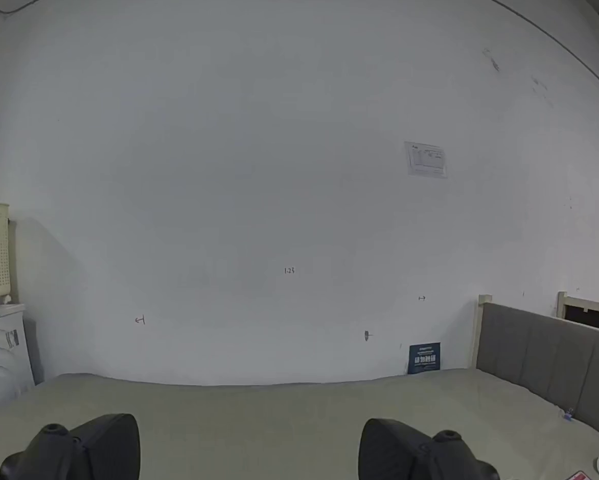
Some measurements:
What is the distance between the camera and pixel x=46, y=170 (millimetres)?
Approximately 1056 millimetres
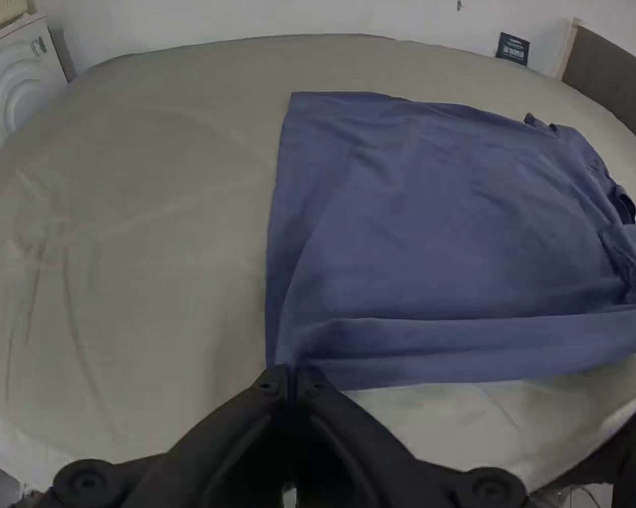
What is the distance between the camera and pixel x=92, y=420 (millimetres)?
Approximately 149 millimetres
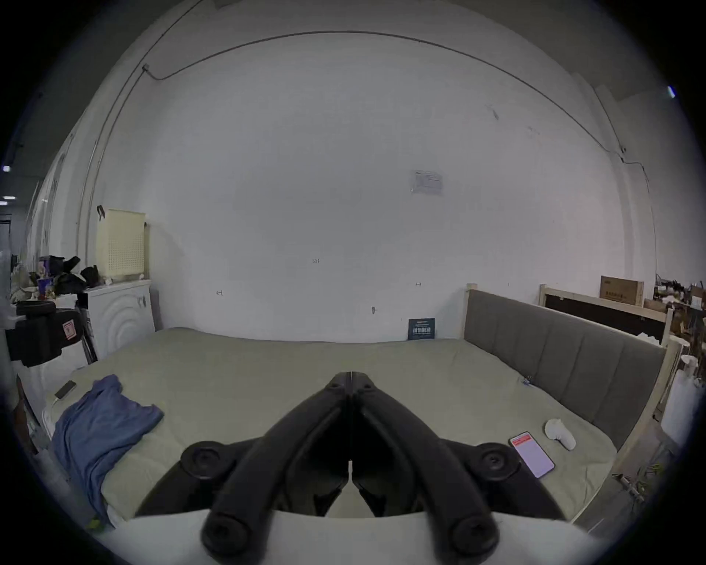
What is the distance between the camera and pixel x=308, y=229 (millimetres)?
Approximately 1161 millimetres
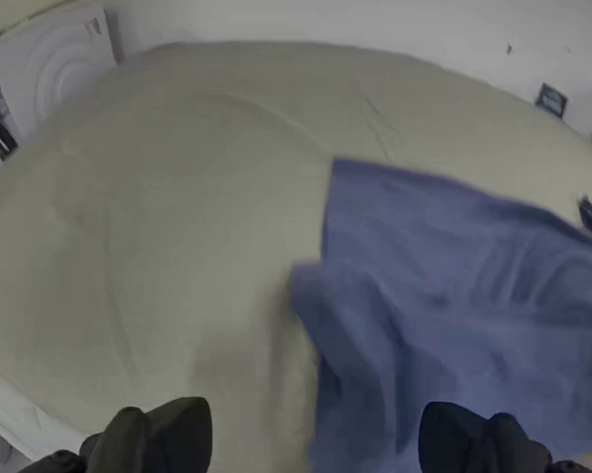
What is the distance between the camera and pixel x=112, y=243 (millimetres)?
Approximately 237 millimetres
